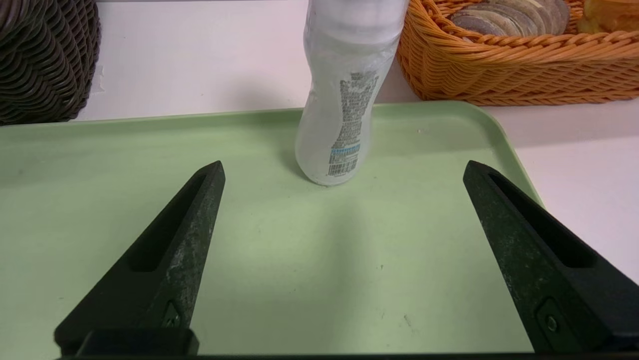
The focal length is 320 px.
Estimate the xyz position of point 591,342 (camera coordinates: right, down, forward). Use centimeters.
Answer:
(5.5, 3.3, 6.4)

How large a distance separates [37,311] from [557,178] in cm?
35.2

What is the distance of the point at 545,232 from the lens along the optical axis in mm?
86

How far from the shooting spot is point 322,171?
0.677 feet

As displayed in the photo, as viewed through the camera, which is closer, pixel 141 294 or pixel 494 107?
pixel 141 294

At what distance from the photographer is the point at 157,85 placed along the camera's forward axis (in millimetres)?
262

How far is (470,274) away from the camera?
0.659 feet

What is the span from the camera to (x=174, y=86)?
0.26m

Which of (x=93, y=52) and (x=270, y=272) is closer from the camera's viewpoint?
(x=270, y=272)

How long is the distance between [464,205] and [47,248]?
0.27 meters

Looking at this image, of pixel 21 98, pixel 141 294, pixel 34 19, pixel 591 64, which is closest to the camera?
pixel 141 294

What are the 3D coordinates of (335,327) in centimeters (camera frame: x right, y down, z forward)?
(1.1, 8.4, 18.0)

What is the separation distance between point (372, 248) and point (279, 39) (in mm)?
213

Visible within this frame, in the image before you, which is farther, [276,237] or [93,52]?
[93,52]

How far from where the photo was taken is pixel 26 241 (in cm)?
19.4

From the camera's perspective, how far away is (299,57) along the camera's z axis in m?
0.29

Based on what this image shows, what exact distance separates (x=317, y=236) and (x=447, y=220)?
0.294ft

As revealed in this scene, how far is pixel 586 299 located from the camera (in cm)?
6.6

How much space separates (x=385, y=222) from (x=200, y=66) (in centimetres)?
20.3

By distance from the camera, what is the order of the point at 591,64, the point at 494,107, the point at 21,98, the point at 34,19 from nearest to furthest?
the point at 34,19 → the point at 21,98 → the point at 591,64 → the point at 494,107

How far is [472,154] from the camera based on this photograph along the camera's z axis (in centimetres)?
25.0

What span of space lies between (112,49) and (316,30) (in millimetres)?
234

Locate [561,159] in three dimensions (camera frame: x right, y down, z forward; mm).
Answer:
(195, -15, 253)
